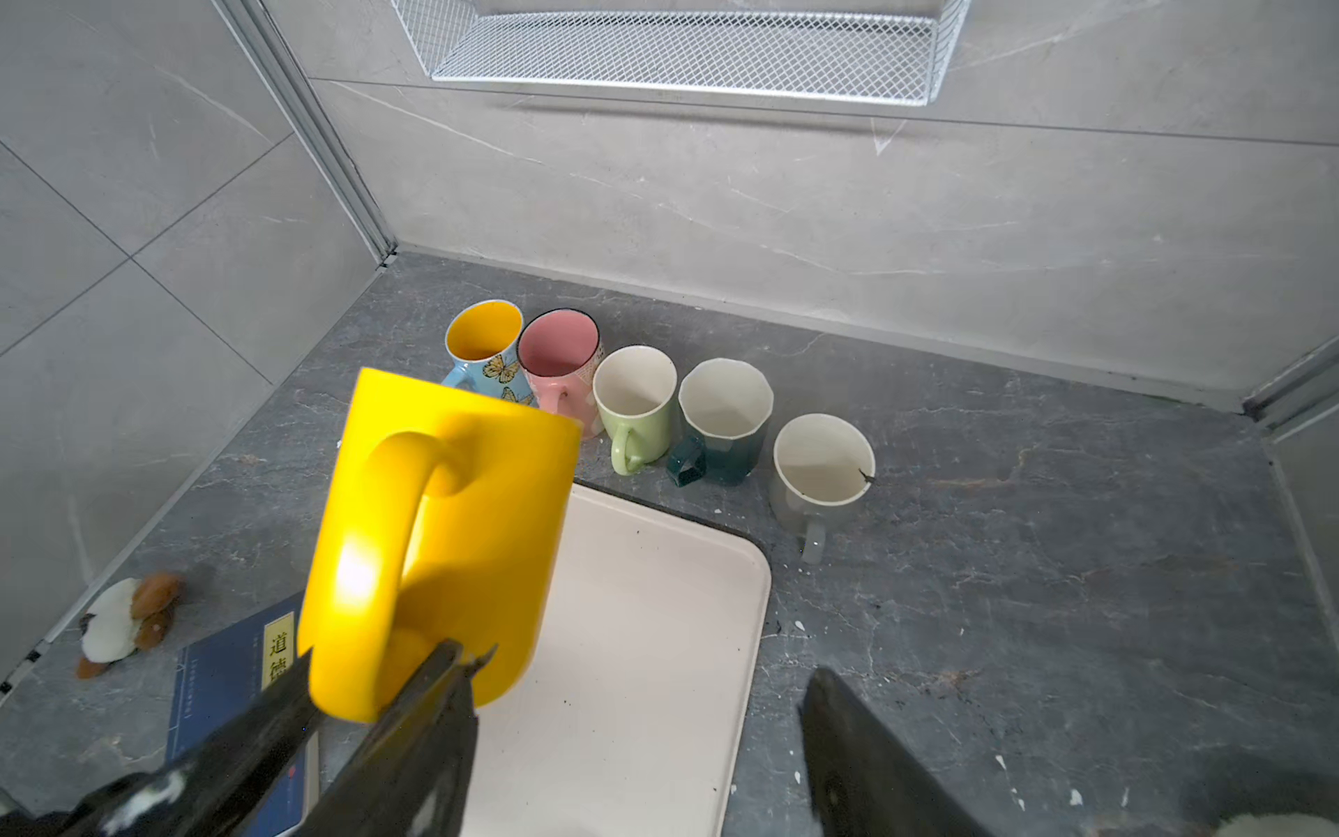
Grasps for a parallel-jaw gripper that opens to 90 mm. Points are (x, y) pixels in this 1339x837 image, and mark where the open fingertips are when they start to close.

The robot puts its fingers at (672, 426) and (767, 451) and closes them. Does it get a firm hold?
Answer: Yes

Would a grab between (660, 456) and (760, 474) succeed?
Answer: No

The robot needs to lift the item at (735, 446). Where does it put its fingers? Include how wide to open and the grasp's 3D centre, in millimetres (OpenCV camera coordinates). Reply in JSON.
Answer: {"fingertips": [[675, 423], [771, 439]], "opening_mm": 90, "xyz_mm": [72, 10, 441]}

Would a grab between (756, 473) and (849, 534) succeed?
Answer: Yes

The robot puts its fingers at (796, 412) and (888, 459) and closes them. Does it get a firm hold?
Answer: No

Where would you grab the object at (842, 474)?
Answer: [[763, 468], [857, 517]]

